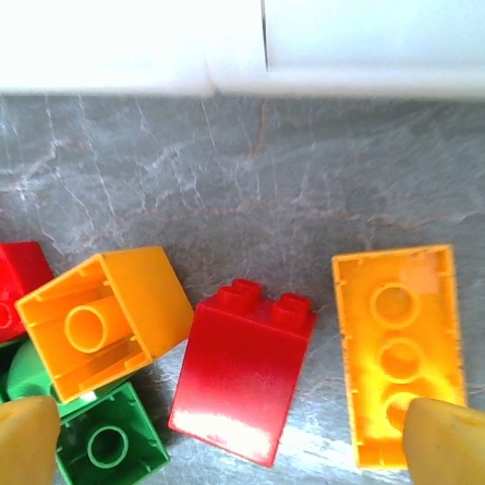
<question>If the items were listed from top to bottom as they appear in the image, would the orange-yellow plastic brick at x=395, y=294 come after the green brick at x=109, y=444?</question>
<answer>no</answer>
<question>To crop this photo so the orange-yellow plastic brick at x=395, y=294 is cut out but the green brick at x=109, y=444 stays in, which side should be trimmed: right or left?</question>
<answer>right</answer>
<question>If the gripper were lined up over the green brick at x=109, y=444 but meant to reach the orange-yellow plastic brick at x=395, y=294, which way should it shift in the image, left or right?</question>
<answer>right</answer>
